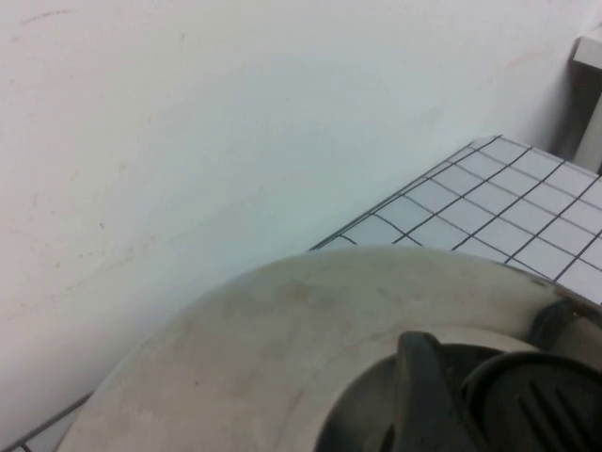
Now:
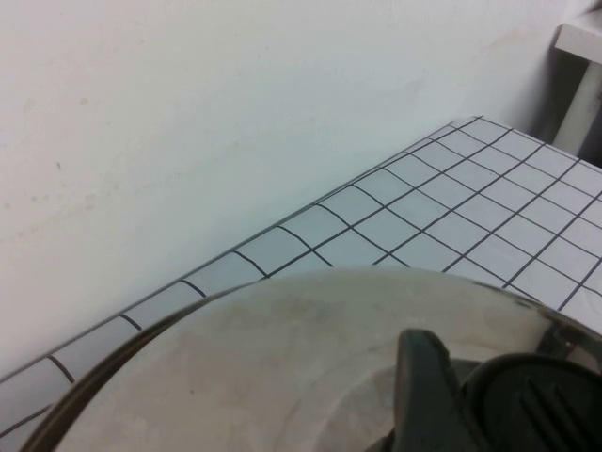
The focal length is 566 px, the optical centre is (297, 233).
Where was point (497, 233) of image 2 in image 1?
[516, 257]
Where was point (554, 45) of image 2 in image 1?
[573, 58]
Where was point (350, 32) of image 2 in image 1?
[365, 76]
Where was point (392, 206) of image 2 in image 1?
[413, 234]
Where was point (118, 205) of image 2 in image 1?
[155, 254]
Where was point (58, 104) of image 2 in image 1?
[100, 173]
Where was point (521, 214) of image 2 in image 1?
[540, 236]
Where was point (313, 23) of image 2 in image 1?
[330, 73]
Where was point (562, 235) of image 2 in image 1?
[582, 257]
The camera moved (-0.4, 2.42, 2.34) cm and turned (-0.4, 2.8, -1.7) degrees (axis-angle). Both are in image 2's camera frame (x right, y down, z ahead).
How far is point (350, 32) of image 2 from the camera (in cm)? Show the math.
Match in image 1: (365, 76)
Lens distortion: small
With the camera's turn undone = (365, 76) rotated by (0.4, -2.8, 1.7) degrees = (342, 74)
Disparity in y = 74 - 32 = 42 px
Pixels from centre = 74 - 233 = -159 px
Depth = (focal length * move down - pixels from centre * move ahead) / disparity = (566 * 2.42 - (-159) * 2.34) / 42 = (1369.72 - (-372.06)) / 42 = 1741.78 / 42 = 41.5 cm
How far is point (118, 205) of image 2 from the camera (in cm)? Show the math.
Match in image 1: (155, 254)
Lens distortion: small
With the camera's turn undone = (155, 254) rotated by (0.4, -2.8, 1.7) degrees = (125, 246)
Disparity in y = 246 - 205 = 41 px
Pixels from centre = 246 - 233 = 13 px
Depth = (focal length * move down - pixels from centre * move ahead) / disparity = (566 * 2.42 - 13 * 2.34) / 41 = (1369.72 - 30.42) / 41 = 1339.3 / 41 = 32.7 cm
